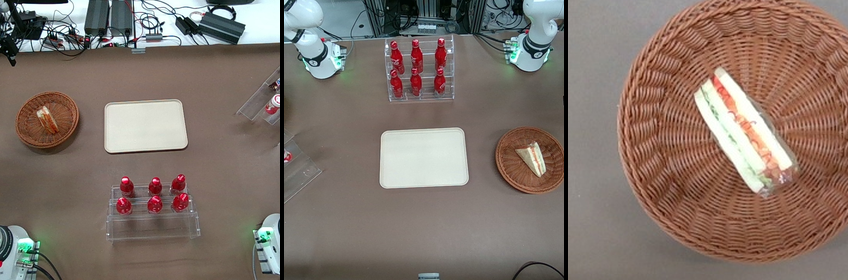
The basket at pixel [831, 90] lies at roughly 528 mm from the camera.
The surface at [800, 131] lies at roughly 538 mm from the camera.
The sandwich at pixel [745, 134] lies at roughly 464 mm from the camera.
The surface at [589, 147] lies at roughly 583 mm from the camera.
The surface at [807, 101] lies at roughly 531 mm from the camera.
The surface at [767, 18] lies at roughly 500 mm from the camera.
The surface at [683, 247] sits 589 mm from the camera.
